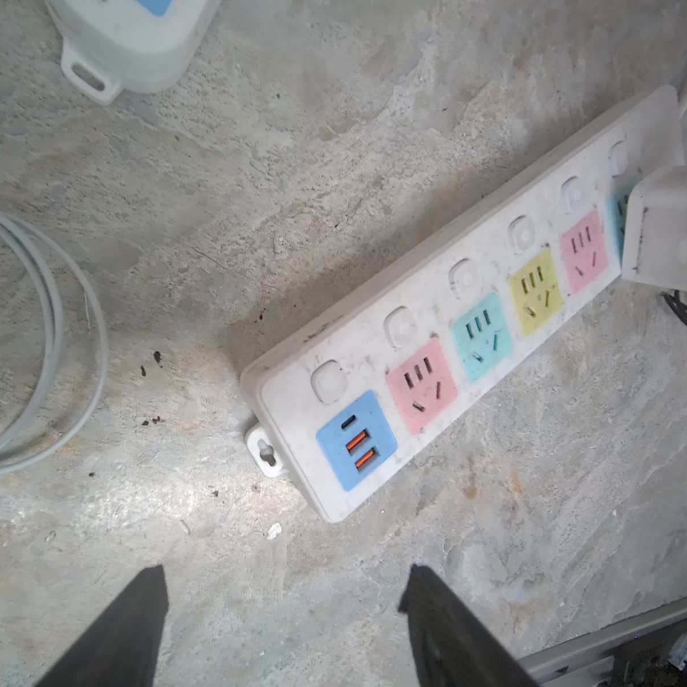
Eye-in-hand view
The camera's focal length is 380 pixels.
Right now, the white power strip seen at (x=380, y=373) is 4 inches from the gripper tips.
